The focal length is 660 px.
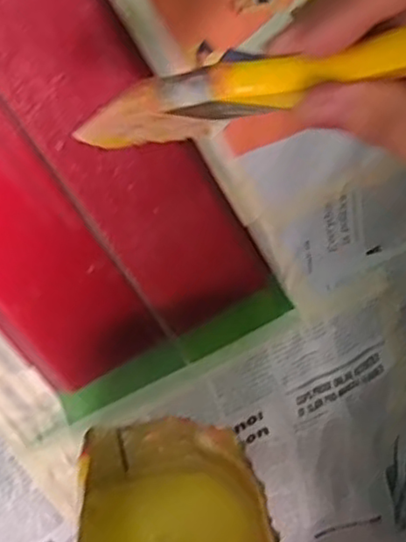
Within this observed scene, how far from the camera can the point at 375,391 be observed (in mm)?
545

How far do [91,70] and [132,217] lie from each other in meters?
0.086

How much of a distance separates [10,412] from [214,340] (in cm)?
14.2

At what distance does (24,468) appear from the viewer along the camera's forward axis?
17.32 inches

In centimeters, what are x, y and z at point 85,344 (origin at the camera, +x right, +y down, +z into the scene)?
(-7.3, 4.6, 42.4)

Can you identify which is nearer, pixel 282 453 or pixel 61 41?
pixel 61 41

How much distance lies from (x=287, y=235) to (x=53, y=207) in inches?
6.65

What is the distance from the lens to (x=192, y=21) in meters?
0.364

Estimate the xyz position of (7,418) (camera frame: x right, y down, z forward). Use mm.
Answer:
(-125, 95, 437)

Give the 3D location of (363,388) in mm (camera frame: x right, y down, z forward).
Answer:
(130, 95, 527)

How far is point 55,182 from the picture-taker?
0.365 metres

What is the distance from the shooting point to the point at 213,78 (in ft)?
0.737

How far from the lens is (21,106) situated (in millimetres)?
341

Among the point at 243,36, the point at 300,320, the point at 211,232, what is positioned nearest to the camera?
the point at 243,36

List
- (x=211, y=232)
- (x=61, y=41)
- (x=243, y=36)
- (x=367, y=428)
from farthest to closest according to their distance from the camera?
(x=367, y=428) > (x=211, y=232) > (x=243, y=36) > (x=61, y=41)

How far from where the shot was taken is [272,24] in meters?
0.381

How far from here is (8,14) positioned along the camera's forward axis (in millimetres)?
322

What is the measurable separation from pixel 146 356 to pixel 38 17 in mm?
222

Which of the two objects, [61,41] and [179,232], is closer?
[61,41]

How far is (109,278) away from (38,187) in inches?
2.88

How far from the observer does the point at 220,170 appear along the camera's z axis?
0.413 m

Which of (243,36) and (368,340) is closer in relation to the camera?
(243,36)

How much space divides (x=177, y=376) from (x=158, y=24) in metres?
0.232
